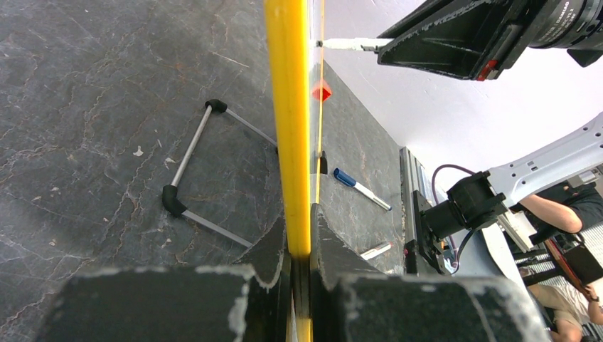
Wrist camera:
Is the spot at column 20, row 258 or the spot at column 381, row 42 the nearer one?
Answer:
That's the spot at column 20, row 258.
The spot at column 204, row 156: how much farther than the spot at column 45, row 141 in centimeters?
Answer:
The spot at column 204, row 156 is farther by 9.4 cm.
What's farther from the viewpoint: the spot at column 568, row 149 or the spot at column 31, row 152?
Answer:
That would be the spot at column 568, row 149.
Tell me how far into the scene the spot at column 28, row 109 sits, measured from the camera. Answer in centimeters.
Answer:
I'd estimate 19.9 cm.
